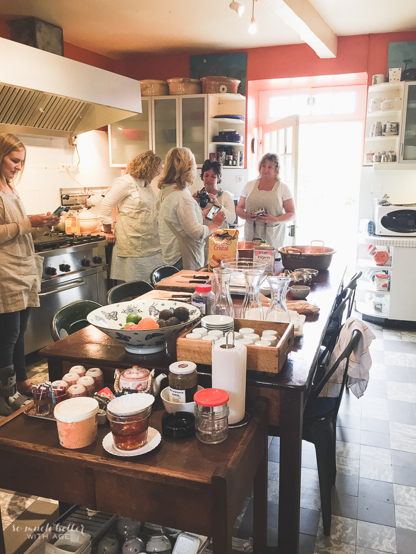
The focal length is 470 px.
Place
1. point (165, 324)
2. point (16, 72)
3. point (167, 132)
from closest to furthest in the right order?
1. point (165, 324)
2. point (16, 72)
3. point (167, 132)

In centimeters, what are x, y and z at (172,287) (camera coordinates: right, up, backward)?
(-19, -5, -242)

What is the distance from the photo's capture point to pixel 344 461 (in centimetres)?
242

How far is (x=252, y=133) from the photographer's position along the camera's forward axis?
5.84 meters

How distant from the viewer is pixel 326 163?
28.9 ft

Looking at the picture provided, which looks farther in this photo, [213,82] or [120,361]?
[213,82]

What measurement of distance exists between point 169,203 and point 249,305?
5.81 ft

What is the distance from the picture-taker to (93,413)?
117 centimetres

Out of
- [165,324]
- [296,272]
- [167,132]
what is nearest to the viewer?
[165,324]

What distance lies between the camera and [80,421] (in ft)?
3.76

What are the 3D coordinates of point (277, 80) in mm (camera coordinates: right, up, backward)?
(815, 2305, -5453)

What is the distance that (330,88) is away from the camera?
570 cm

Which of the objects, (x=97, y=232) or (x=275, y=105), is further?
(x=275, y=105)

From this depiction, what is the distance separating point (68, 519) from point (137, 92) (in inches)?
154

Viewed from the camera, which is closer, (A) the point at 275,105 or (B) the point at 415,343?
(B) the point at 415,343

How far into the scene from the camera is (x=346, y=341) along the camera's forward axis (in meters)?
1.95

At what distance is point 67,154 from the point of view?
4.90m

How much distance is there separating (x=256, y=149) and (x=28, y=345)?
3803mm

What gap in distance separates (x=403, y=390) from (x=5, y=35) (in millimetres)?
4536

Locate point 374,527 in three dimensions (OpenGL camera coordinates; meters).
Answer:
(0.69, -1.03, -1.92)

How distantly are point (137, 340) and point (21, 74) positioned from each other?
2.63 metres

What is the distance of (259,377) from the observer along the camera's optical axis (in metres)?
1.40

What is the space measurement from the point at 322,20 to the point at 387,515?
13.6 feet
